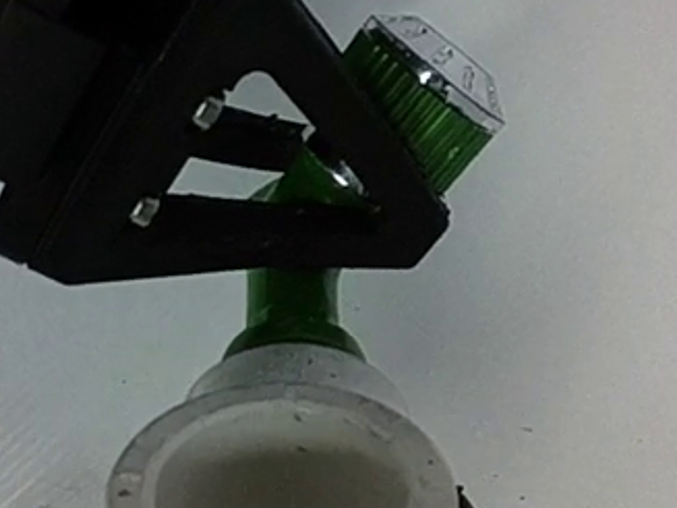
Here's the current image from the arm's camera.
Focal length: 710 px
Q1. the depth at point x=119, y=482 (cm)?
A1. Looks like 7.0 cm.

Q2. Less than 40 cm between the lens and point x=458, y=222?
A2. yes

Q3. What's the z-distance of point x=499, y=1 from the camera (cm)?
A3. 36.0 cm.

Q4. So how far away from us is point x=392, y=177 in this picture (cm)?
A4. 13.7 cm, roughly.

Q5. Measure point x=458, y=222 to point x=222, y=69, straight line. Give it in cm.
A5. 23.0 cm

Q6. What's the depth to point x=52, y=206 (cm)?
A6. I'd say 11.0 cm.

